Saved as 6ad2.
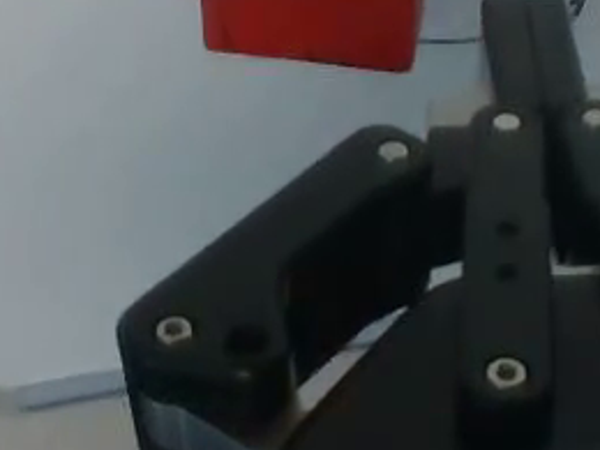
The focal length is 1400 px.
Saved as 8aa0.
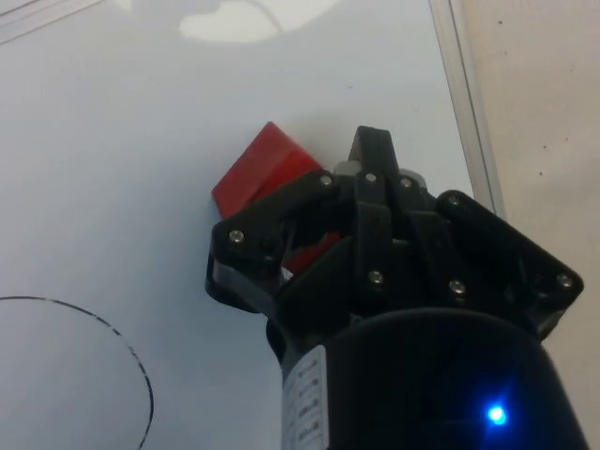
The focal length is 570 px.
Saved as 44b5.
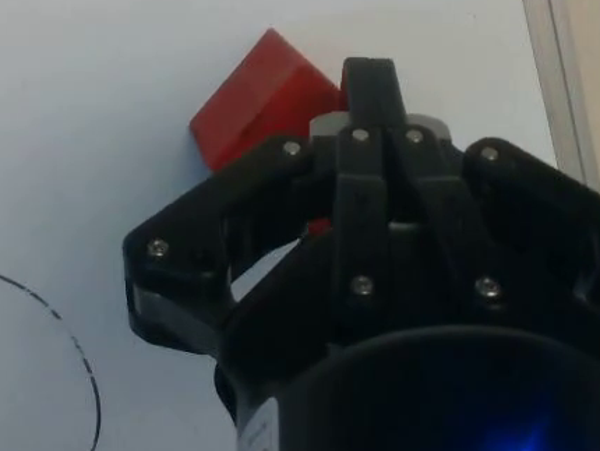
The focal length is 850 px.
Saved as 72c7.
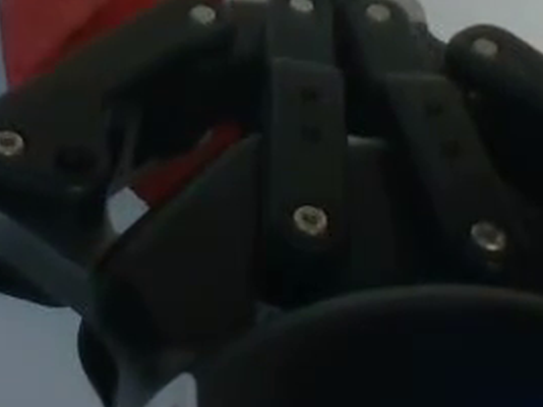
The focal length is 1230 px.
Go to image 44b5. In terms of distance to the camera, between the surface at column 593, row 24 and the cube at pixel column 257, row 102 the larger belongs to the surface at column 593, row 24.
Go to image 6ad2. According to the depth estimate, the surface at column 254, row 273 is 16.6 cm from the camera.
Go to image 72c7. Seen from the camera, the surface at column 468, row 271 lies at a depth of 13.2 cm.
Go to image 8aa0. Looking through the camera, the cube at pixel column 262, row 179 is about 24.9 cm away.
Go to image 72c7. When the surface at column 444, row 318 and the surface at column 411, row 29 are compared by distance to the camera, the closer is the surface at column 444, row 318.
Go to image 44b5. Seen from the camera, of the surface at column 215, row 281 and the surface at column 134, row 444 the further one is the surface at column 134, row 444.
